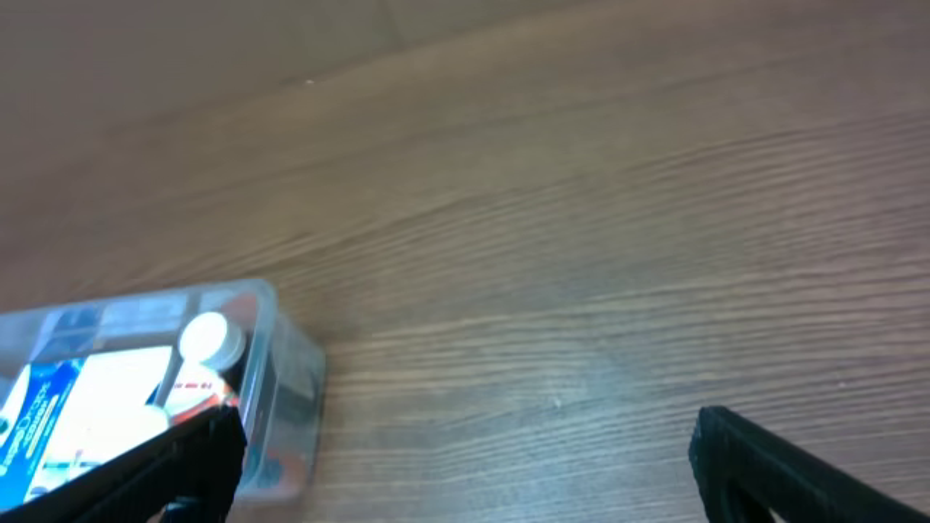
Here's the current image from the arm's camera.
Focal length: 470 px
Relative to the gripper, is the container @ (118, 331) on the left?
=> yep
Does the TCP fall short of the container @ (118, 331) after 20 inches along its heading?
=> nope
